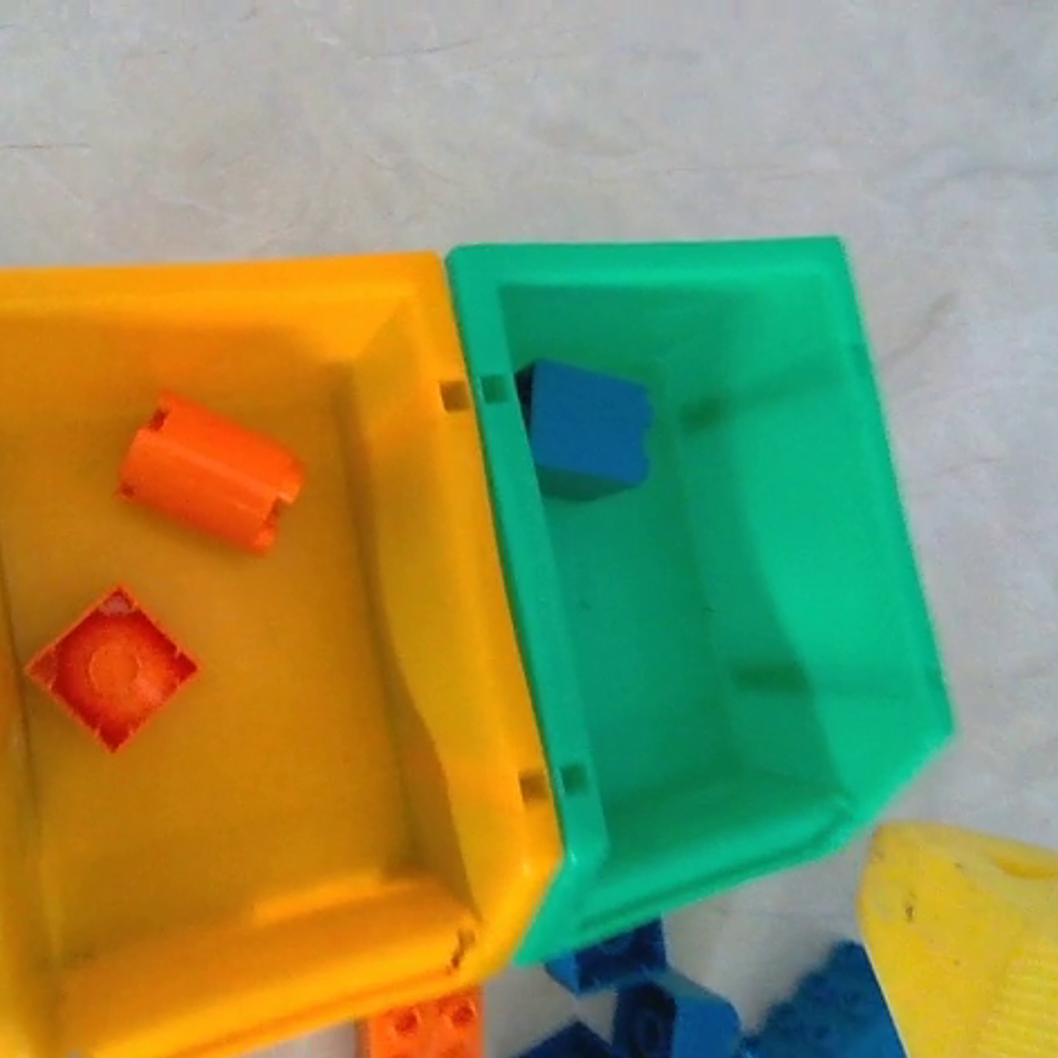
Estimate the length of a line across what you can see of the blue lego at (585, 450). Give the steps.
Actual size: about 4.0 cm
Opposite edges: (585, 370), (585, 498)
Size in pixels = 498 - 370 = 128 px
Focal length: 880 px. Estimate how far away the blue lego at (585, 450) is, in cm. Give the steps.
Depth = focal length * actual size / size in pixels = 880 * 4.0 / 128 = 27.5 cm
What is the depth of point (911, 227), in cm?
36.0
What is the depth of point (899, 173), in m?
0.362
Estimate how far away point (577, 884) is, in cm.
20.4
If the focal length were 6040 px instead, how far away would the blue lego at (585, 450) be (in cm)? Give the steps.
Depth = focal length * actual size / size in pixels = 6040 * 4.0 / 128 = 188.8 cm
